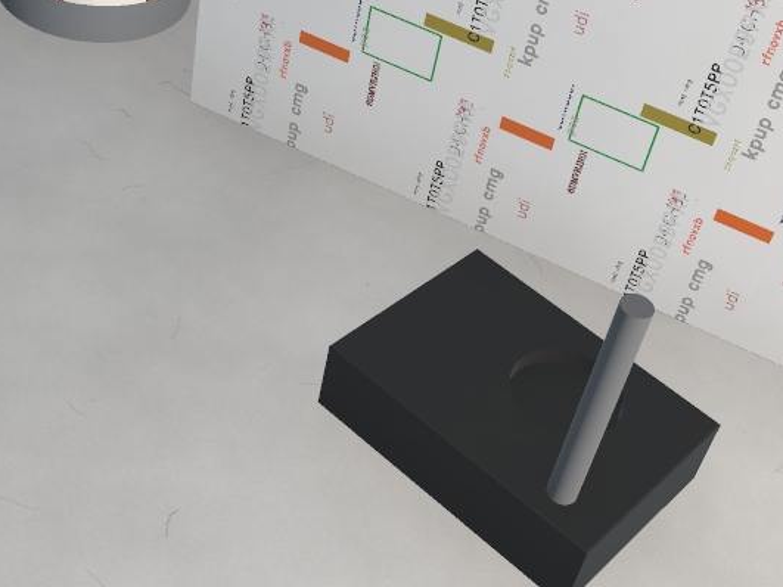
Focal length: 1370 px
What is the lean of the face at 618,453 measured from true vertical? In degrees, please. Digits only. 90
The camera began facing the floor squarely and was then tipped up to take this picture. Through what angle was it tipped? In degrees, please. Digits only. 47
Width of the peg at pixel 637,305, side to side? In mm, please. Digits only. 8
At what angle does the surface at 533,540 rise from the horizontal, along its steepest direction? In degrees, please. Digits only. 90
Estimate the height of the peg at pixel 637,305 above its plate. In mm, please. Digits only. 64
